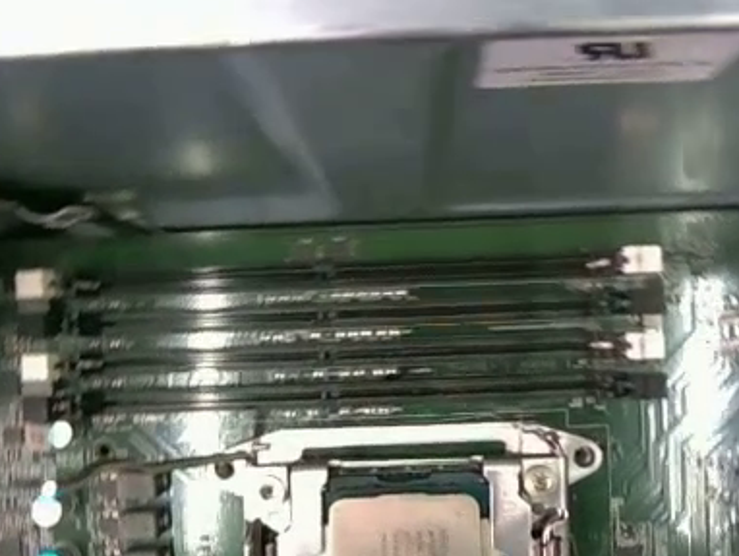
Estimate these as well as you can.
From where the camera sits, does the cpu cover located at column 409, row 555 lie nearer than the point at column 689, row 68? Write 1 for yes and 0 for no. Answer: 0
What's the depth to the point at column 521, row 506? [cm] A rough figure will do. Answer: I'd estimate 19 centimetres.
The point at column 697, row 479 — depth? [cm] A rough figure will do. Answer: I'd estimate 19 centimetres.
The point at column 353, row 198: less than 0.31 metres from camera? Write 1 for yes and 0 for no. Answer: 1
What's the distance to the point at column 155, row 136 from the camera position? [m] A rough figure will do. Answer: Its depth is about 0.13 metres.
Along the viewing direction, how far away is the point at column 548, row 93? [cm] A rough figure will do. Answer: The depth is 10 centimetres.
